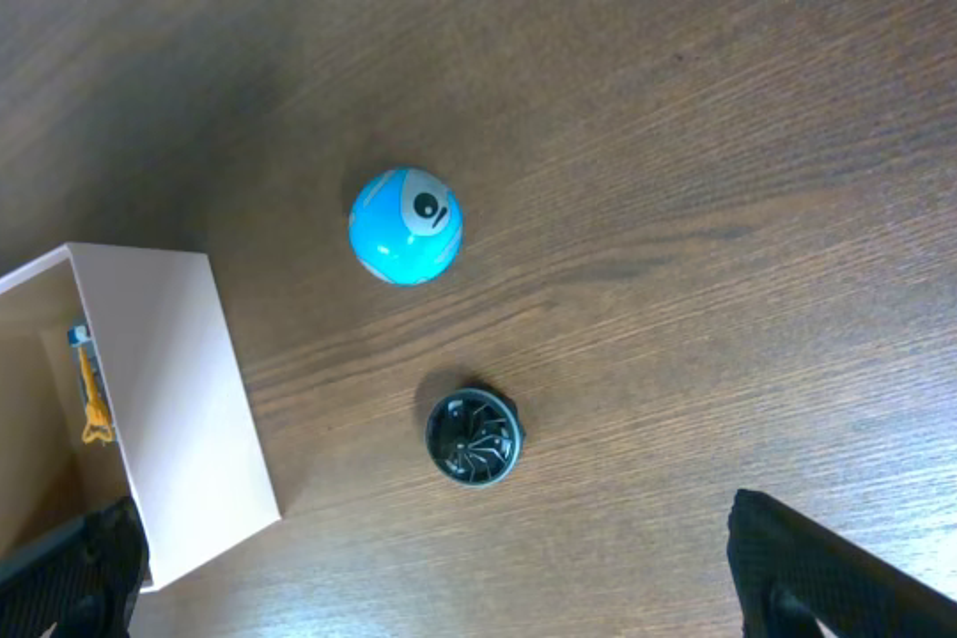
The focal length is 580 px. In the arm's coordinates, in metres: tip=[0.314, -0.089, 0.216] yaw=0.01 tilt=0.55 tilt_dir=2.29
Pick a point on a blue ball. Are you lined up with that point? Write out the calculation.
Blue ball: pixel (404, 220)
Going straight down, the gripper lands at: (581, 374)
Offset right in the picture ≈ -0.077 m
Offset up in the picture ≈ 0.078 m
Picture right, in the arm's axes = (cos(yaw), sin(yaw)) = (cos(0.01), sin(0.01)) = (1.000, 0.010)
Picture up, in the arm's axes = (-sin(yaw), cos(yaw)) = (-0.010, 1.000)
Move = offset right * picture right + offset up * picture up = -0.077 * (1.000, 0.010) + 0.078 * (-0.010, 1.000) = (-0.078, 0.077) m
New position = tip + move = (0.314, -0.089) + (-0.078, 0.077) = (0.236, -0.012) m
Distance to move = sqrt((-0.078)^2 + 0.077^2) = 0.110 m
Lined up (within 0.02 m)? 0.110 >= 0.02, so no
